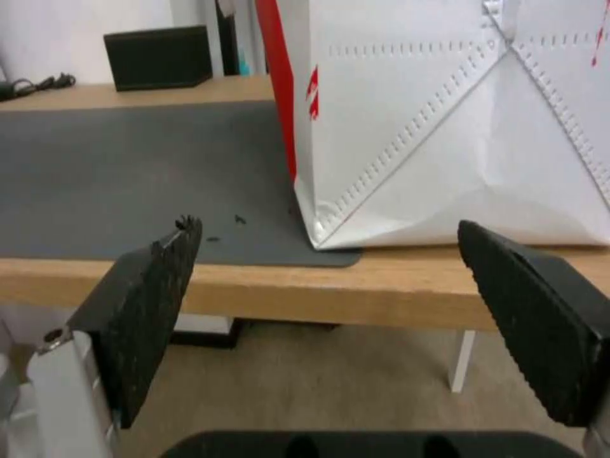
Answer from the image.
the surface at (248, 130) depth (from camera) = 46 centimetres
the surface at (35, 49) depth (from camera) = 86 centimetres
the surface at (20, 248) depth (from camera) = 26 centimetres
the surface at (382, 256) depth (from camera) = 24 centimetres
